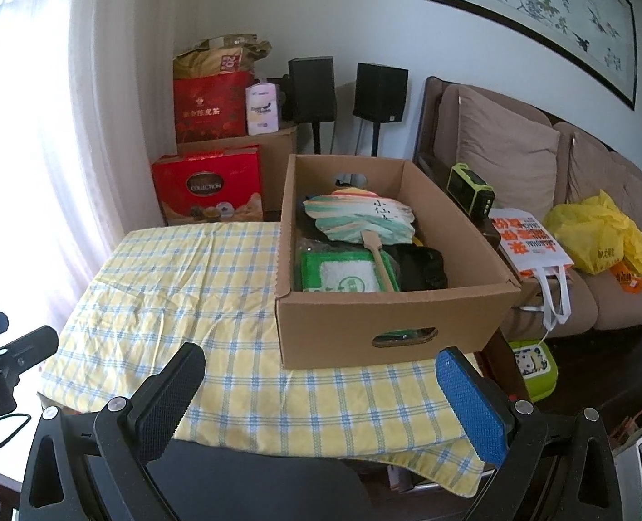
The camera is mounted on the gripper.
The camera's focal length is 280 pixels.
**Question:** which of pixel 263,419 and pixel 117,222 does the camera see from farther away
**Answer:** Pixel 117,222

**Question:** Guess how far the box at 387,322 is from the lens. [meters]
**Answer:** 0.235 m

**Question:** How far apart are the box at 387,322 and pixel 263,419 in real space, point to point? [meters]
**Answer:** 0.151 m

